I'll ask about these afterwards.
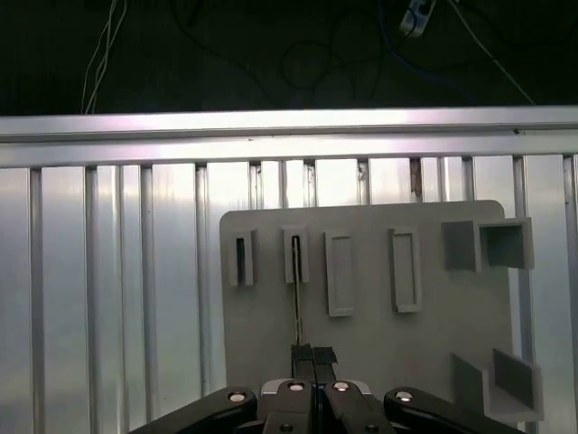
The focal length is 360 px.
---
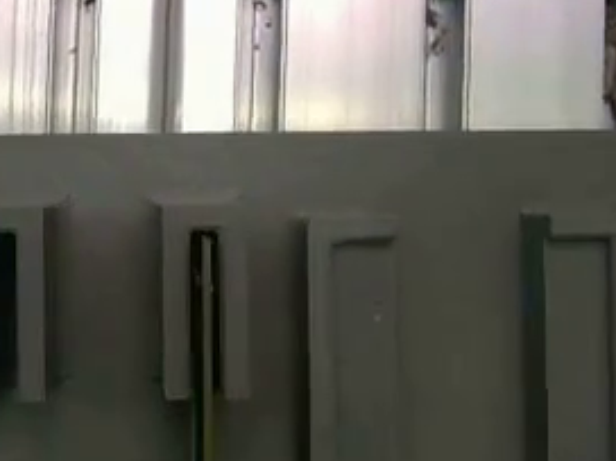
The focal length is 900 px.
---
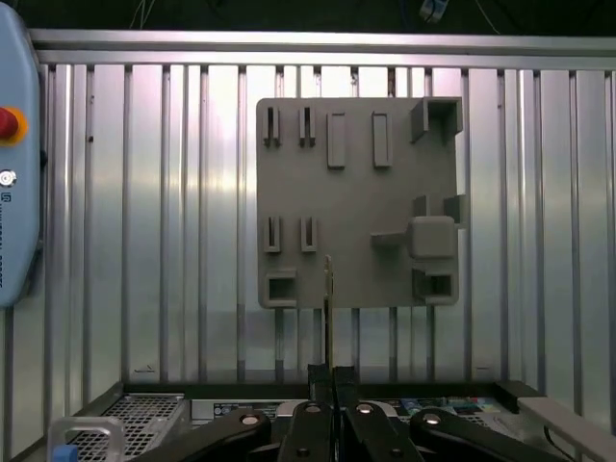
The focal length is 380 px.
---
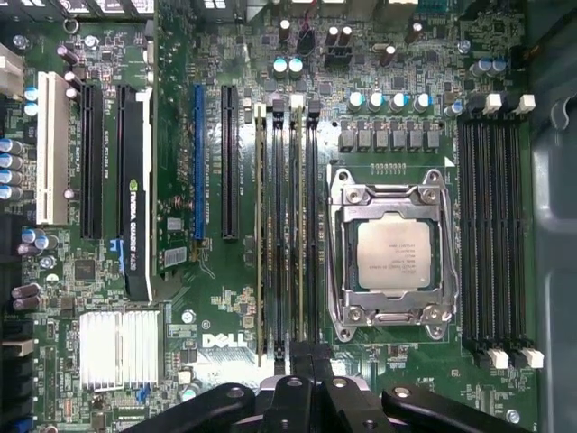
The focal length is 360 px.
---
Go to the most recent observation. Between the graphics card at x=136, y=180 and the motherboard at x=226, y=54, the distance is 11.5 centimeters.
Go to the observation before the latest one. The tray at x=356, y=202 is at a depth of 39.3 centimeters.
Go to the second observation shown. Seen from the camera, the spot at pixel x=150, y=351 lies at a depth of 18.0 centimeters.
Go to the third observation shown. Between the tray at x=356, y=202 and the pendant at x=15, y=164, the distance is 33.2 centimeters.
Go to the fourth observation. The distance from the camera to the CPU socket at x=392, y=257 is 20.9 centimeters.
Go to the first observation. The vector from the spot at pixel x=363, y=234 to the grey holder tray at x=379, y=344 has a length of 7.9 centimeters.
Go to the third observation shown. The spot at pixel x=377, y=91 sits 40.4 centimeters from the camera.
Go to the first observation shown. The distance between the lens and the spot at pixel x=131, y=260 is 25.9 centimeters.
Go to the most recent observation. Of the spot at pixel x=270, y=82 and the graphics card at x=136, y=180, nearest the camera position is the graphics card at x=136, y=180.
